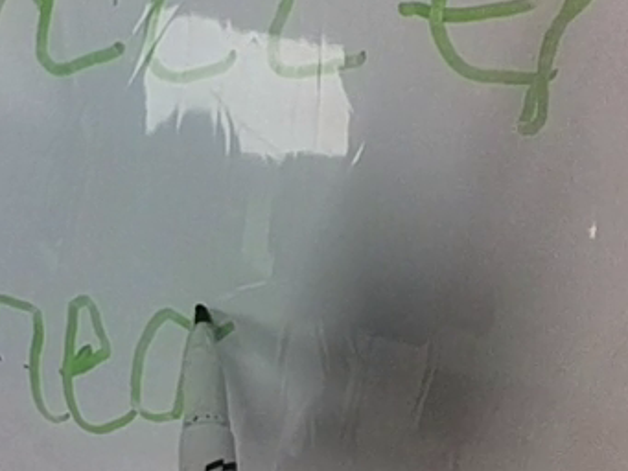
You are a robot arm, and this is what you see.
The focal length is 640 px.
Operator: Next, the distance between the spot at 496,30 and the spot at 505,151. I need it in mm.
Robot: A string stretched from the spot at 496,30 to the spot at 505,151 would measure 23 millimetres.
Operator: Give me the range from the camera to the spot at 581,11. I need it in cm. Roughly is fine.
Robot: The distance from the camera to the spot at 581,11 is 11 centimetres.
